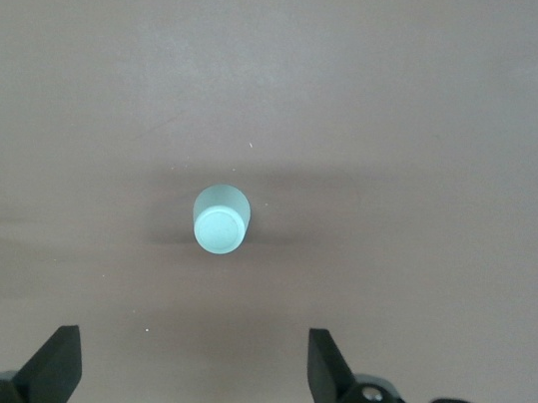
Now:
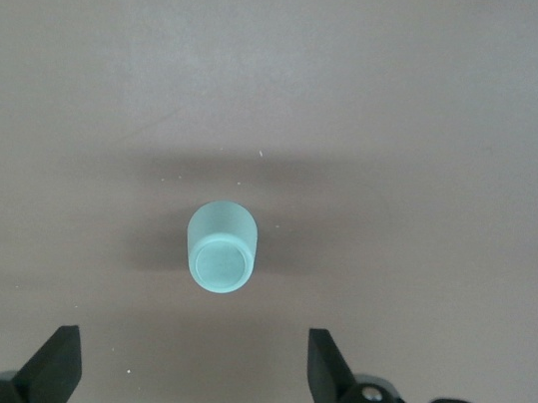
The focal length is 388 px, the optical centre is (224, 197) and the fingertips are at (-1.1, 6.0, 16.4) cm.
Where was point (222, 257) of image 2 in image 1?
[220, 224]
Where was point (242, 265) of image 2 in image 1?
[236, 231]
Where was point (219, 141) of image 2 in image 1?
[217, 136]
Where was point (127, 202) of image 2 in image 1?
[143, 190]
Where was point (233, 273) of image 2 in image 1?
[229, 237]
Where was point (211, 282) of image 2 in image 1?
[211, 244]
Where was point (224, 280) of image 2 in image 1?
[221, 243]
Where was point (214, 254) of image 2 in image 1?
[214, 222]
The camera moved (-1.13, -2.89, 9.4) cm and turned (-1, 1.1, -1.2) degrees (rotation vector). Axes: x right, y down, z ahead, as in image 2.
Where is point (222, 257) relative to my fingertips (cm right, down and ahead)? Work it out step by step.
Same point in image 1: (220, 224)
Lens distortion: small
Corrected for the turn = (220, 224) rotated by (1, -1.1, 1.2) degrees = (212, 217)
Disparity in y = 217 - 257 = -40 px
Pixels from centre = 217 - 197 = 20 px
Depth = (focal length · move down - pixels from centre · move ahead) / disparity = (388 · (-2.89) - 20 · 9.4) / (-40) = (-1121.32 - 188) / (-40) = -1309.32 / (-40) = 32.7 cm
Right of the camera = (x - centre x) · depth / focal length = (222 - 224) · 32.7 / 388 = -0.2 cm
Down from the camera = (y - centre y) · depth / focal length = (257 - 197) · 32.7 / 388 = 5.1 cm
From the fingertips = (right, down, depth) - fingertips = (-0.2, 5.1, 32.7) - (-1.1, 6.0, 16.4) = (0.9, -0.9, 16.3) cm
Between the fingers? no
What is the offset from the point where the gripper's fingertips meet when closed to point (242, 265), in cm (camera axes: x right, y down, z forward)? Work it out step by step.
Same point in image 1: (236, 231)
Lens distortion: small
Corrected for the turn = (236, 231) rotated by (1, -1.1, 1.2) degrees = (228, 224)
Disparity in y = 224 - 265 = -41 px
Pixels from centre = 224 - 197 = 27 px
Depth = (focal length · move down - pixels from centre · move ahead) / disparity = (388 · (-2.89) - 27 · 9.4) / (-41) = (-1121.32 - 253.8) / (-41) = -1375.12 / (-41) = 33.5 cm
Right of the camera = (x - centre x) · depth / focal length = (242 - 224) · 33.5 / 388 = 1.6 cm
Down from the camera = (y - centre y) · depth / focal length = (265 - 197) · 33.5 / 388 = 5.9 cm
From the fingertips = (right, down, depth) - fingertips = (1.6, 5.9, 33.5) - (-1.1, 6.0, 16.4) = (2.7, -0.1, 17.1) cm
Between the fingers? no
